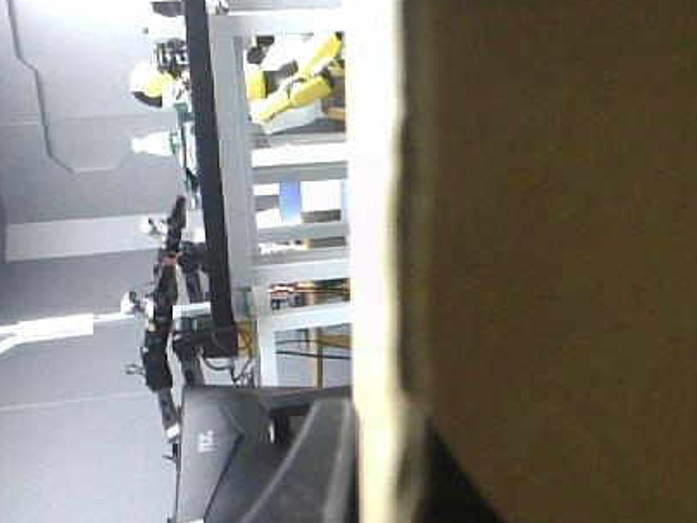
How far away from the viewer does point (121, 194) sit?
Around 5.369 m.
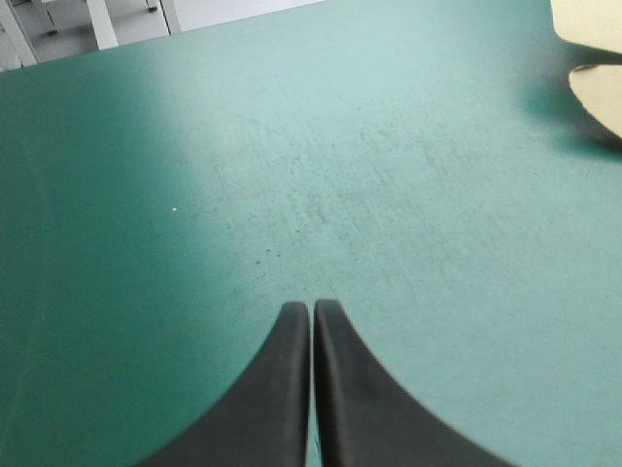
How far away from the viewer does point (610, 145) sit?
Around 0.438 m.
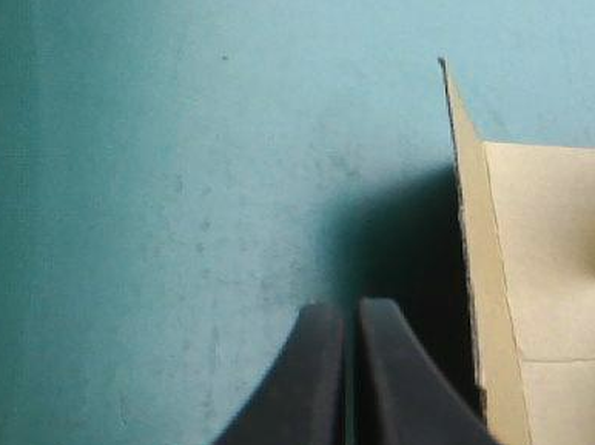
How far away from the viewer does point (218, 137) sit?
Around 0.343 m.
